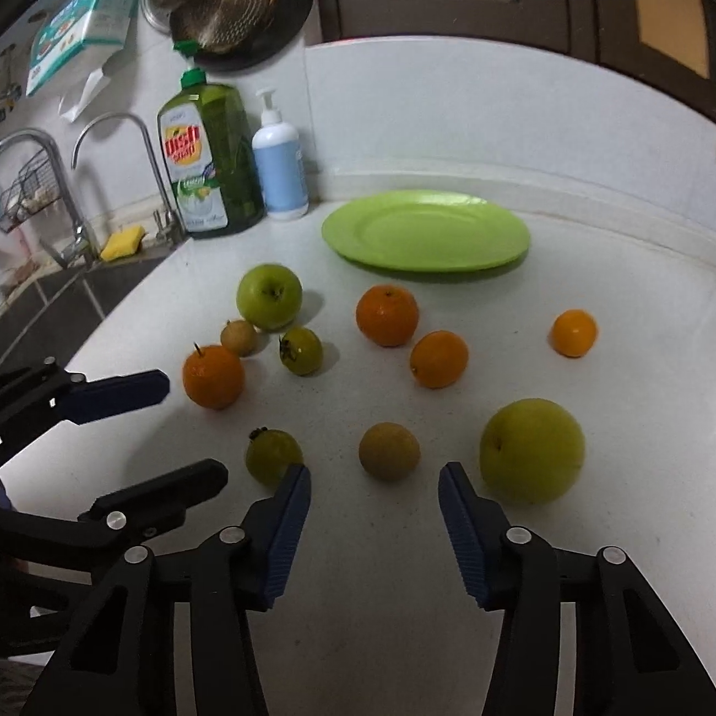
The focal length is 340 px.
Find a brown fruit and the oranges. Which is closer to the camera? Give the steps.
Brown fruit: pixel (389, 452), depth ≈ 15.2 cm
Oranges: pixel (388, 315), depth ≈ 20.8 cm
Depths: 15.2 < 20.8
Answer: brown fruit
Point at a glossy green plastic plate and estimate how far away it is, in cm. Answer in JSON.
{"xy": [425, 232], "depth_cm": 34.2}
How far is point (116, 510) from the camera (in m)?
0.08
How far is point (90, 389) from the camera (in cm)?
11.0
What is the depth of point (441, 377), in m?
0.19
